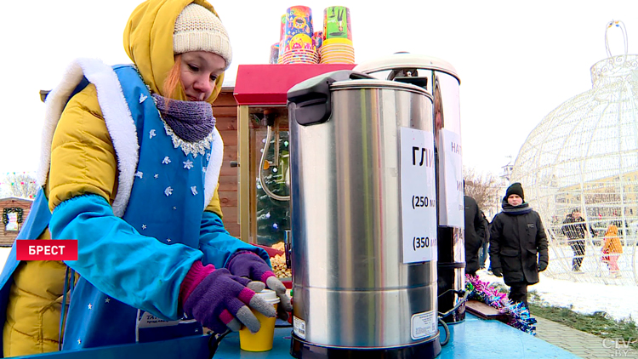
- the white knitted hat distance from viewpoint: 1.7 meters
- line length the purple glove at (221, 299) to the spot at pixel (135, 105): 0.6 meters
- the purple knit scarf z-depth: 1.7 meters
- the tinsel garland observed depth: 2.0 meters
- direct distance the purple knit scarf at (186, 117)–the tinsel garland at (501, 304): 1.2 meters
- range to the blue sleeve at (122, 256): 1.3 meters
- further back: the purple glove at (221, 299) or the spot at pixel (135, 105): The spot at pixel (135, 105)
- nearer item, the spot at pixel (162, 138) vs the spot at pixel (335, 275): The spot at pixel (335, 275)
